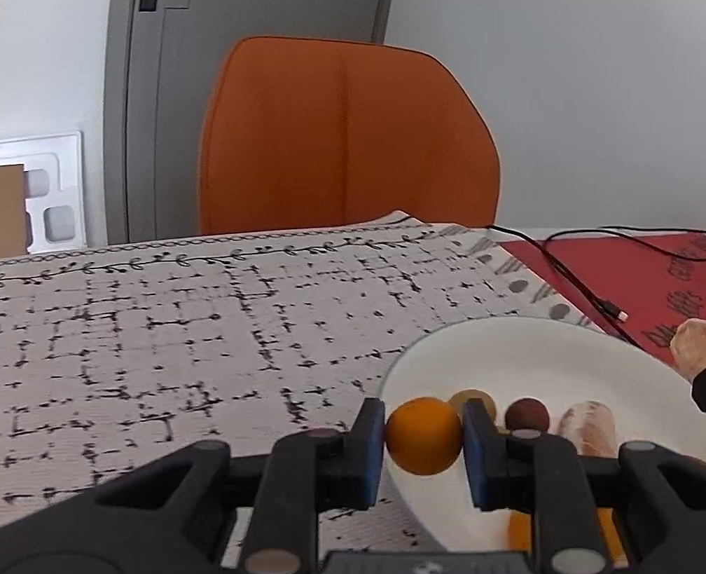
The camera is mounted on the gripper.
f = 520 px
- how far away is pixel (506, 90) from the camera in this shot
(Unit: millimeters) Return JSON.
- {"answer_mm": 1123}
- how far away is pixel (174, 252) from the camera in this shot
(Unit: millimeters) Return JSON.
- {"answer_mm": 404}
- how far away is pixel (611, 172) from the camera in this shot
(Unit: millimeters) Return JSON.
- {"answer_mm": 891}
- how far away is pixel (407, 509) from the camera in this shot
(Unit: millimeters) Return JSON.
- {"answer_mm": 182}
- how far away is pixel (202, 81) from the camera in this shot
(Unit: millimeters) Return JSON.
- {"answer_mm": 1435}
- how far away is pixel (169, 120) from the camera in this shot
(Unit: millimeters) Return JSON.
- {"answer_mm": 1451}
